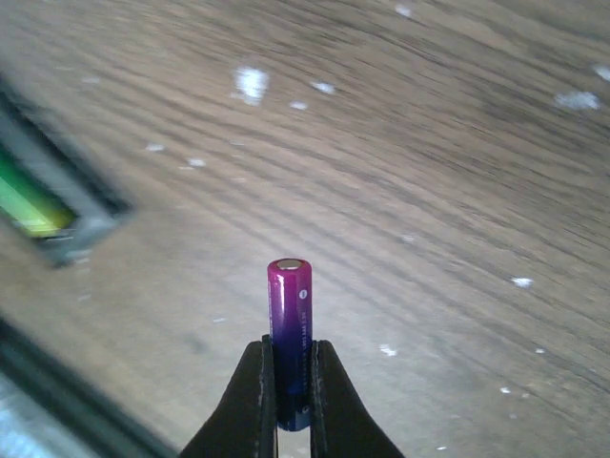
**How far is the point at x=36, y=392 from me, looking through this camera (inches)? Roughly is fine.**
~12 inches

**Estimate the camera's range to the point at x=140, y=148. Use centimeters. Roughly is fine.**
~24 centimeters

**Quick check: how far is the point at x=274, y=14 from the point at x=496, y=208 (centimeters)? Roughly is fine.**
~16 centimeters

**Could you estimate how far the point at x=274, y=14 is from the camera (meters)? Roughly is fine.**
~0.20 meters

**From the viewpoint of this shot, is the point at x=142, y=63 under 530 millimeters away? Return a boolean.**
true

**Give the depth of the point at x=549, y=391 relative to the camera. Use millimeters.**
~182 millimeters

